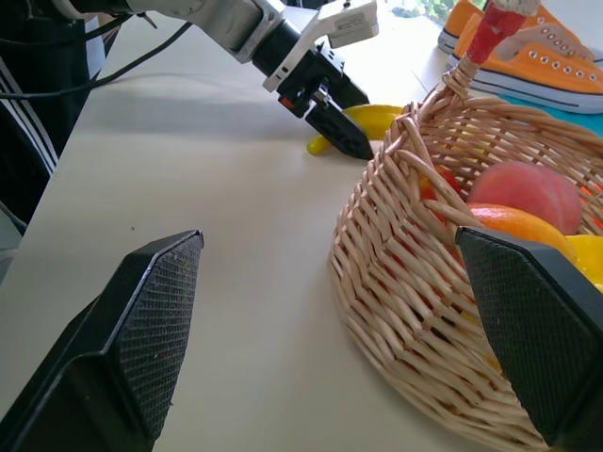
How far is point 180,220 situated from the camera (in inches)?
10.53

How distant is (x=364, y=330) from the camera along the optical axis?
0.20 meters

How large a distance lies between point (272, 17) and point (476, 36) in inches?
7.07

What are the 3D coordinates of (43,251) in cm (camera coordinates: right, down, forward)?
(-15.9, 1.6, 23.2)

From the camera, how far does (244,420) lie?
0.593 feet

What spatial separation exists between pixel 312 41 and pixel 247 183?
131mm

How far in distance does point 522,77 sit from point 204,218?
19.48 inches

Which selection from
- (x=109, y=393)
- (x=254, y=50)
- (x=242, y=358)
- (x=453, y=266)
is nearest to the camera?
(x=109, y=393)

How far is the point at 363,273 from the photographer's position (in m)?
0.19

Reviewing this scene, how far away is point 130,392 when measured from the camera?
61 mm

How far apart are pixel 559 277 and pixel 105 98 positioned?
39.8 centimetres

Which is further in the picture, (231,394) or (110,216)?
(110,216)

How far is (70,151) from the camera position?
0.30 meters

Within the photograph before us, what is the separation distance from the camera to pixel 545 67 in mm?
514

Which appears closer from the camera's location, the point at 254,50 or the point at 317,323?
the point at 317,323

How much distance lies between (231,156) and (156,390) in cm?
27.5

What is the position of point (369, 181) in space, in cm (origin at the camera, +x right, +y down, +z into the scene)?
(3.9, -2.4, 19.6)

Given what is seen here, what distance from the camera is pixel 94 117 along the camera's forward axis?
1.104 ft

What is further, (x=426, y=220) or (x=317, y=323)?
(x=317, y=323)

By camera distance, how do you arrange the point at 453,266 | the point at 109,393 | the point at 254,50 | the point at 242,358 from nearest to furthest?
the point at 109,393, the point at 453,266, the point at 242,358, the point at 254,50

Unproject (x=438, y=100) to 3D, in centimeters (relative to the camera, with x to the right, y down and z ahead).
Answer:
(8.8, -7.8, 23.0)

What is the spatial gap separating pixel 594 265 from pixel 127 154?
333mm

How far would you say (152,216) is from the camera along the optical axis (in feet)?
0.87
